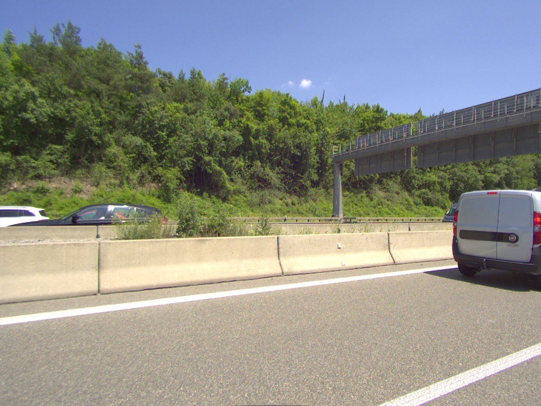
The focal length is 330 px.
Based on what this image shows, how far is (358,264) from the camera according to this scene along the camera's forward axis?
8.31 meters

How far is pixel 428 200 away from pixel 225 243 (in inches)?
2063

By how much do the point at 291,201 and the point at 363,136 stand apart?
1132 cm

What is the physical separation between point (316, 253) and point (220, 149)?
31.1m

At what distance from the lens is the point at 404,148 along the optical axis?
30165mm

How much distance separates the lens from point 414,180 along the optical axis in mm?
53554

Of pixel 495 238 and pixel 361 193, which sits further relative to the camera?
pixel 361 193

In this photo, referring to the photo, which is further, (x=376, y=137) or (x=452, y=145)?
(x=376, y=137)

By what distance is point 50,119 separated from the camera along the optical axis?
31.6 metres

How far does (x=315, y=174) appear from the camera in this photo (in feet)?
147

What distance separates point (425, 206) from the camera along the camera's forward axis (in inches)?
1979

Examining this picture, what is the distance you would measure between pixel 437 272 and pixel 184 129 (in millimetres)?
32469

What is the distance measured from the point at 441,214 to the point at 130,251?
6341mm

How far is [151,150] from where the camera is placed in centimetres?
3448

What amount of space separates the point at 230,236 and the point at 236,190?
30.3 metres

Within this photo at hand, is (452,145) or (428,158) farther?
(428,158)

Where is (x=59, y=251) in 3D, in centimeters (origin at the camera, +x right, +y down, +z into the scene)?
(-335, 74, 532)

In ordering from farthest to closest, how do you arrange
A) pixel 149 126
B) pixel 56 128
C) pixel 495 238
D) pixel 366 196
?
pixel 366 196, pixel 149 126, pixel 56 128, pixel 495 238

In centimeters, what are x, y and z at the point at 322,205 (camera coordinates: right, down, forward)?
(646, 29, 4133)

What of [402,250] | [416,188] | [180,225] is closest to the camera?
[180,225]

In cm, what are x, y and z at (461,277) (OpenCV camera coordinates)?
(407, 153, 704)

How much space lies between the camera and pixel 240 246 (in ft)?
22.7

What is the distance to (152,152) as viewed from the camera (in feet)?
113
